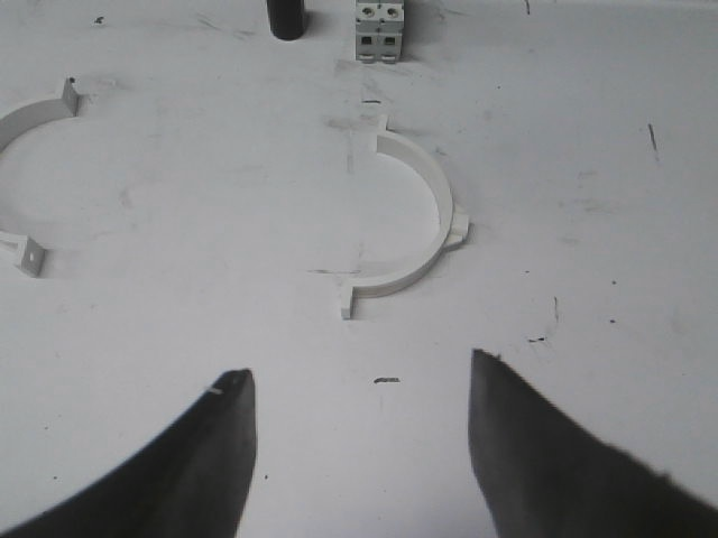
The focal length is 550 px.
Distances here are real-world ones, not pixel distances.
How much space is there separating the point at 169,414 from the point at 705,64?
0.474m

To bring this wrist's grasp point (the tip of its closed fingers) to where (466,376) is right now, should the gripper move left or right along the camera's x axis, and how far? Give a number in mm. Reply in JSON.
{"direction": "right", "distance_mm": 65}

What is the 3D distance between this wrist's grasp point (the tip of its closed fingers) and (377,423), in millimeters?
221

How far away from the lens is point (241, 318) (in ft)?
1.160

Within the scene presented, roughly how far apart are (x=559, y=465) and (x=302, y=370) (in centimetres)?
27.5

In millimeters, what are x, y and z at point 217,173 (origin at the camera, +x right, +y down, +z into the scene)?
(-100, -60, 399)

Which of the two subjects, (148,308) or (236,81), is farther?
(236,81)

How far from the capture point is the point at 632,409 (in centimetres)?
33.1

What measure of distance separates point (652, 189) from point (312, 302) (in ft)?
0.829

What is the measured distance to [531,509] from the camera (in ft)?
0.275

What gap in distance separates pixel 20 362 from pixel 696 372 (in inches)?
16.25

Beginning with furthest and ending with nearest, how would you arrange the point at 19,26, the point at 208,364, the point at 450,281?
the point at 19,26, the point at 450,281, the point at 208,364

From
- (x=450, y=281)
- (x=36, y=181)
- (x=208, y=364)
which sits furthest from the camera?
(x=36, y=181)

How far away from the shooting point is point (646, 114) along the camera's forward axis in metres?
0.422

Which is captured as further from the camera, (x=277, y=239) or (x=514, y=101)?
(x=514, y=101)

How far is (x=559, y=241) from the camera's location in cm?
37.7

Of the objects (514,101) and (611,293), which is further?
(514,101)

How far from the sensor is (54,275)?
0.365 meters

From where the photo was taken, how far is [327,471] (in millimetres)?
315

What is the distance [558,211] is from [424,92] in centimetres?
13.7

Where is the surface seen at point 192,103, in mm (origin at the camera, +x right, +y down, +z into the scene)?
(-125, -117, 425)

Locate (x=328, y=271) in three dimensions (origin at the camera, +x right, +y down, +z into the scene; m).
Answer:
(-0.018, 0.011, 0.368)

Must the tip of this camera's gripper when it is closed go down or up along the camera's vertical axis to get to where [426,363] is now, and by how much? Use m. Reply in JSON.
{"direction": "down", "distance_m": 0.035}

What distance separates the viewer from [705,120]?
16.52 inches

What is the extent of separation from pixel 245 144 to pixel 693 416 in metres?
0.343

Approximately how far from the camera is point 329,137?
0.413m

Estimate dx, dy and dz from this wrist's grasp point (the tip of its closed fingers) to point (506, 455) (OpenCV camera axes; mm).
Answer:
(23, 2, -22)
